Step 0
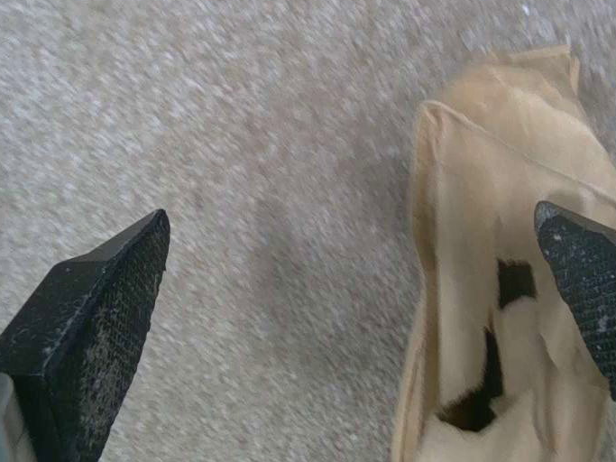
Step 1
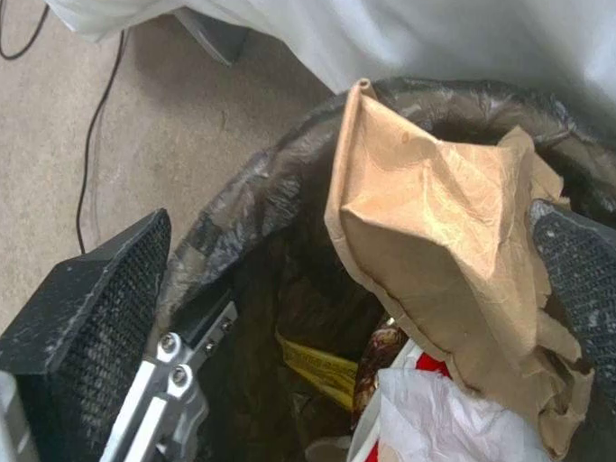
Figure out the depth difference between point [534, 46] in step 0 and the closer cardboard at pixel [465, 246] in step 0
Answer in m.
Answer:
0.032m
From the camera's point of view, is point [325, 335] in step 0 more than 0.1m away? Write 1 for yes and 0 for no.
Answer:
1
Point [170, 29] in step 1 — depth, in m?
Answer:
0.853m
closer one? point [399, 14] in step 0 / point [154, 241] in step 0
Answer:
Point [154, 241] in step 0
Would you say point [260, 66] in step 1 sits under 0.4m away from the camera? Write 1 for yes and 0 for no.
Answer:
0
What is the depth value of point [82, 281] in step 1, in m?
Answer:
0.091m
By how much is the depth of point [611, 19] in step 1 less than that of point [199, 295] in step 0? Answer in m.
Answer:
0.067m
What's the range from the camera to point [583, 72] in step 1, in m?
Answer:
0.150m
